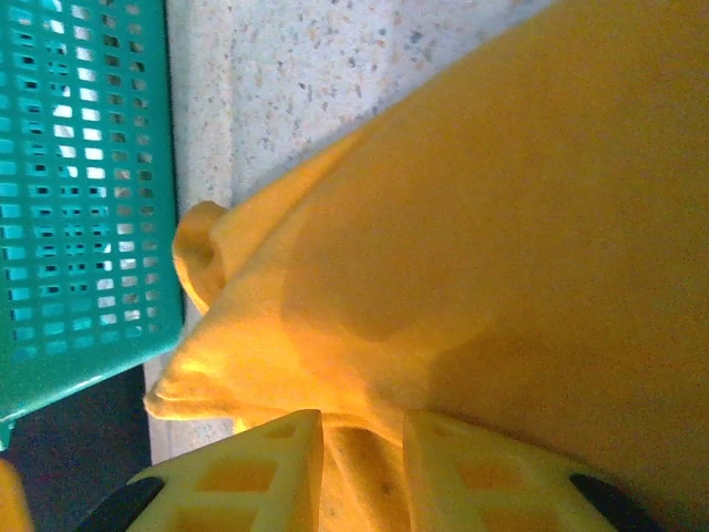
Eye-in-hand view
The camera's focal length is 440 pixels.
Q: what's the real distance the t-shirt at column 499, row 200 to the spot at column 235, row 328
1: 5.7 cm
2: 9.0 cm
A: 2
Q: I'd like the distance from the camera to the t-shirt at column 499, row 200.
1: 3.5 cm
2: 7.5 cm
3: 1.7 cm
A: 2
Q: In the actual world, the spot at column 51, row 429 is how far from the spot at column 610, row 266?
1: 60.6 cm
2: 124.8 cm
3: 257.4 cm
A: 1
Q: Distance from camera: which is greater, the spot at column 301, row 23 or the spot at column 676, row 472?
1: the spot at column 301, row 23
2: the spot at column 676, row 472
A: 1
Q: How far into the scene is the spot at column 610, row 266, counting from the camera?
1: 12.5 cm
2: 6.4 cm
A: 2
Q: Depth estimate for the spot at column 51, row 429, please.
1: 34.1 cm
2: 71.1 cm
3: 49.2 cm
A: 3
